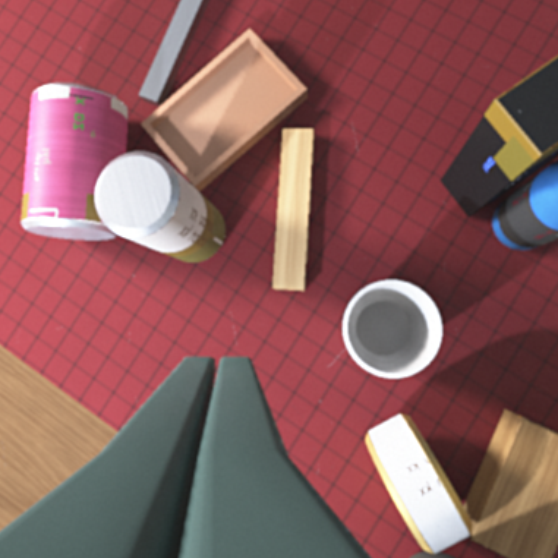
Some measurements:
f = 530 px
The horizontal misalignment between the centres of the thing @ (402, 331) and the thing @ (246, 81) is 8.8 in.
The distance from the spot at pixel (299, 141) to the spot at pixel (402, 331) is 6.8 in.
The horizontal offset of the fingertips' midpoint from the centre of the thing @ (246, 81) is 8.0 in.
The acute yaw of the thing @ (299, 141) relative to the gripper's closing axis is 86°.
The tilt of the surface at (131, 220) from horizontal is 0°.
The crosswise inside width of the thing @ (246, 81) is 2.5 in.
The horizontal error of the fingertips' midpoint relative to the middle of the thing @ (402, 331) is 2.3 in.
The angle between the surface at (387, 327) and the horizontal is 0°.
